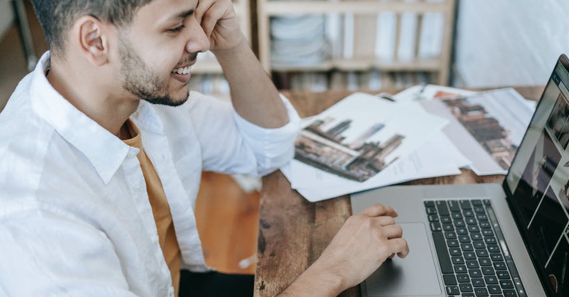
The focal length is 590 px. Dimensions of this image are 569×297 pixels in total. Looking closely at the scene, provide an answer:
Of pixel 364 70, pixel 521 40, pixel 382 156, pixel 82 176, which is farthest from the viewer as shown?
pixel 364 70

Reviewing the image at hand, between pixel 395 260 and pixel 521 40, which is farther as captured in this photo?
pixel 521 40

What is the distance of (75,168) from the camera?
2.82ft

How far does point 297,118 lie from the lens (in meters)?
1.25

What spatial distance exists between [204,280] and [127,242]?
0.45 metres

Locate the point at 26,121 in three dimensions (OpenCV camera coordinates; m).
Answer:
(-0.38, -0.04, 0.87)

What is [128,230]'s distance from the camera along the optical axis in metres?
0.92

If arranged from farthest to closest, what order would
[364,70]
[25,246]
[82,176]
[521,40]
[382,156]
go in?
[364,70], [521,40], [382,156], [82,176], [25,246]

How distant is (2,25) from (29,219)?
128 inches

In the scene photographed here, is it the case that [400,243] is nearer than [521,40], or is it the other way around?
[400,243]

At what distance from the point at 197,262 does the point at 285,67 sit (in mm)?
1460

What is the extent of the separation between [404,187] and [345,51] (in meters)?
1.56

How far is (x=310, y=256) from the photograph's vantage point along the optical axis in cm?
97

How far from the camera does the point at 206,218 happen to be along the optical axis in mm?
2350

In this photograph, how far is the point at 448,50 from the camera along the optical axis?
8.21 ft

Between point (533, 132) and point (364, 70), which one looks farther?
point (364, 70)

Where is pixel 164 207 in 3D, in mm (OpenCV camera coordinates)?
(-235, 116, 1159)

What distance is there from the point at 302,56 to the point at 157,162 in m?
1.55

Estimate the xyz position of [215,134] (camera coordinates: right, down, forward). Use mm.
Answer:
(-150, -31, 1284)

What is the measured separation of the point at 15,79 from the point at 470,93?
2799mm

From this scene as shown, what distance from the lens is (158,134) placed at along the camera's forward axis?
1113 mm

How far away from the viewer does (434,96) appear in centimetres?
144

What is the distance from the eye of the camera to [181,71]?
3.24 feet
